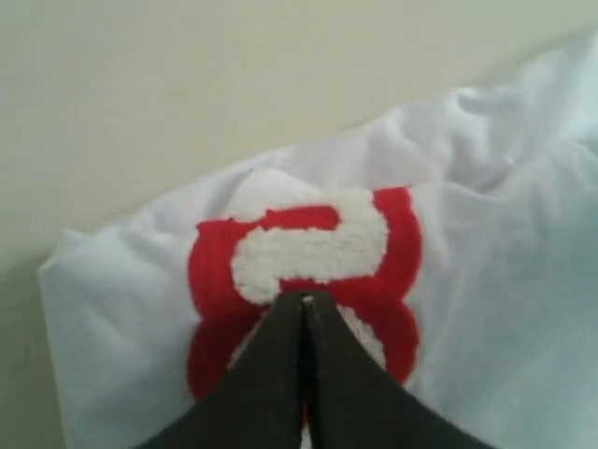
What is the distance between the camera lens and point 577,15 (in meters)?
0.230

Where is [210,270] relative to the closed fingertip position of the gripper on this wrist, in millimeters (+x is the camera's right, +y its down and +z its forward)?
(-28, -12, 18)

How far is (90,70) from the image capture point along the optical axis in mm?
201

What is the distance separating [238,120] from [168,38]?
0.050m

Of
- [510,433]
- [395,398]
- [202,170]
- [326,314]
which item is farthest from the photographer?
[202,170]

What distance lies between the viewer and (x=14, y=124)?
7.53 inches

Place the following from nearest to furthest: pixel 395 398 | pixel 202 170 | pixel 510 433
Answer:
pixel 395 398
pixel 510 433
pixel 202 170

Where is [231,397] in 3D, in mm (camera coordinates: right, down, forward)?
(-10, 30, 71)

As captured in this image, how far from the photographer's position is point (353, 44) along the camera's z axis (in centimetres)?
21.6

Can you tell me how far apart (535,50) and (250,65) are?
13.6cm

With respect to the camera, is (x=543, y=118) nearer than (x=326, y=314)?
No

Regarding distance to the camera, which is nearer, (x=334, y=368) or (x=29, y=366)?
(x=334, y=368)

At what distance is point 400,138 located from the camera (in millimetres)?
181

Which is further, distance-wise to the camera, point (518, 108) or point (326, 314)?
point (518, 108)

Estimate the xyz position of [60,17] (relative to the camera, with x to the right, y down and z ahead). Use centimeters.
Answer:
(-10.5, -8.2, 20.6)

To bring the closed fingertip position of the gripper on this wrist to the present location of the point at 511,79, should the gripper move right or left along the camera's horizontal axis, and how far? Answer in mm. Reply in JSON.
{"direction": "right", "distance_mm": 89}

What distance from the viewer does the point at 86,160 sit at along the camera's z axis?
0.624 feet

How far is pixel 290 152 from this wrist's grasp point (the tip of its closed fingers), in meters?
0.085

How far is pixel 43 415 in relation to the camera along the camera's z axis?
164 millimetres

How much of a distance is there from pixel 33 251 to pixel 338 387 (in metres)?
0.151

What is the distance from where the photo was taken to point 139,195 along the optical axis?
0.188m

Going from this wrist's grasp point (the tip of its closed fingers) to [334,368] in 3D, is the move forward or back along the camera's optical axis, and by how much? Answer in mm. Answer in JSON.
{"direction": "back", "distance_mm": 40}

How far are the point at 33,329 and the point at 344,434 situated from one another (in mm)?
153

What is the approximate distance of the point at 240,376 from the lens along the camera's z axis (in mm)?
78

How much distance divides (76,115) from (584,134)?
0.205 meters

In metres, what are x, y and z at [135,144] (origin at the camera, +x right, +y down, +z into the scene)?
(-0.068, -0.025, 0.194)

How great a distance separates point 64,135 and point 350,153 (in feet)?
0.387
